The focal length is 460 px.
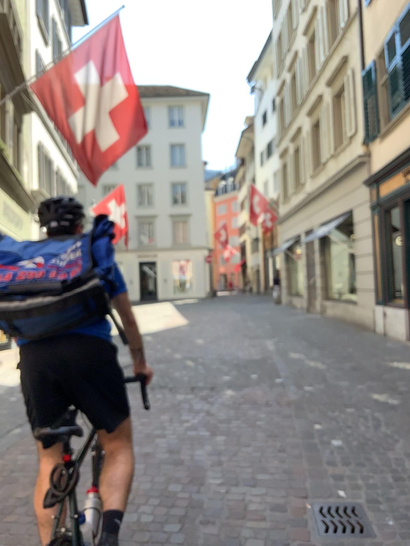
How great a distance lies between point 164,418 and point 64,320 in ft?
10.5

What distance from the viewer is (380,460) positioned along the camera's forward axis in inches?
138

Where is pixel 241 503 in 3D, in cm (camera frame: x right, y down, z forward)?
(22, 147, 292)

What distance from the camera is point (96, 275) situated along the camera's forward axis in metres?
1.75

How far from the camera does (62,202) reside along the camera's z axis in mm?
2188

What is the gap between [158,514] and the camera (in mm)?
2814

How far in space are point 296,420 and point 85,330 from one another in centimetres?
323

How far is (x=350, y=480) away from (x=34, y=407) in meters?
2.41

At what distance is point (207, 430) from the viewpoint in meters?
4.18

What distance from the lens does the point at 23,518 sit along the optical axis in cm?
283

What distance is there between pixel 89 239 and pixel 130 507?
1950mm

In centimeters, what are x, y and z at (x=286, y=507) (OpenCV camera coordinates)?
(50, 147, 287)

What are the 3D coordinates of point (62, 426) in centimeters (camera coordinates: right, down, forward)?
(-51, 55, 162)

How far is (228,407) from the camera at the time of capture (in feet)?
15.9

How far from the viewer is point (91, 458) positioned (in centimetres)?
164

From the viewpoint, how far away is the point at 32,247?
190 cm
